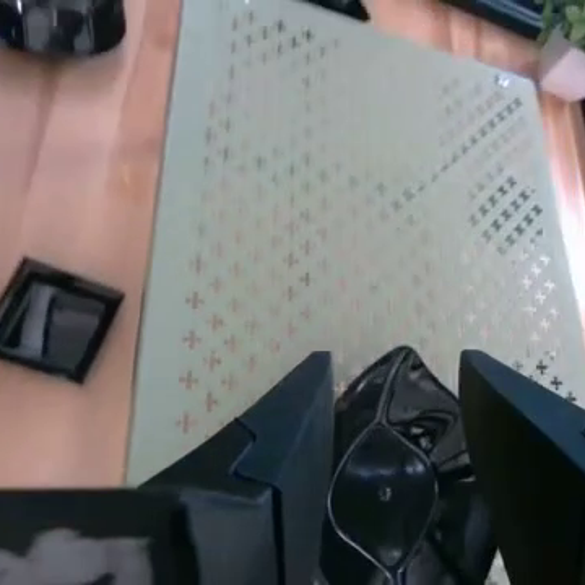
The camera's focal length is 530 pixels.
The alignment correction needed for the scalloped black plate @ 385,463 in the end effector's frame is 0 millimeters to the left and 75 millimeters down.
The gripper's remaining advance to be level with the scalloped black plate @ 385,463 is 67 millimeters.
